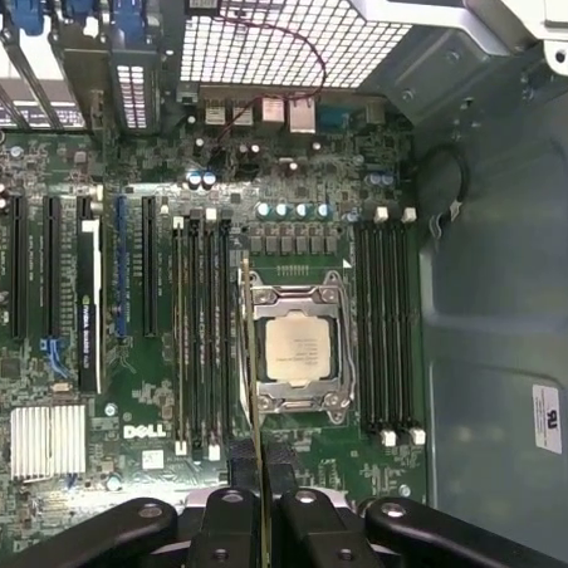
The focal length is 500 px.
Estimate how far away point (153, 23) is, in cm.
21.8
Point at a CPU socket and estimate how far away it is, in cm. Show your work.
Location: (303, 370)
Edges: (299, 285), (307, 411)
Apparent size = √((307 − 299)² + (411 − 285)²) = 126 px
Real size ≈ 8.3 cm
Depth = focal length × real size ÷ apparent size = 500 × 8.3 ÷ 126 = 32.9 cm
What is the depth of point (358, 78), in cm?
29.8
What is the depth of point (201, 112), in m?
0.326
